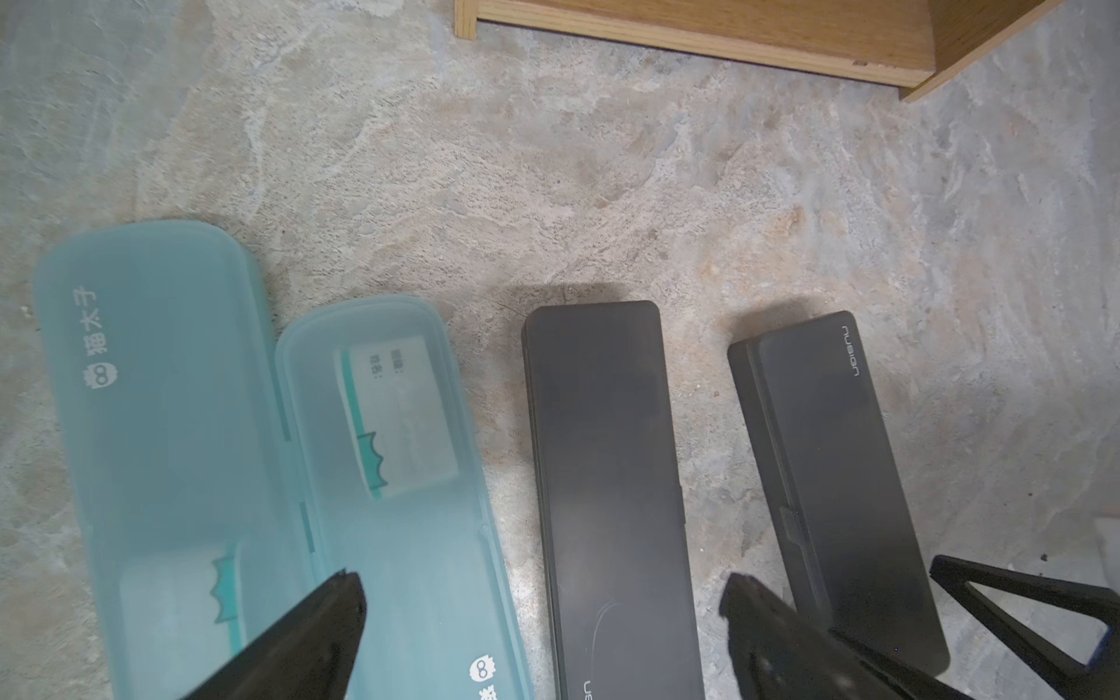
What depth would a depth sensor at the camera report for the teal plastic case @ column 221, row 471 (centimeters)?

15.8 cm

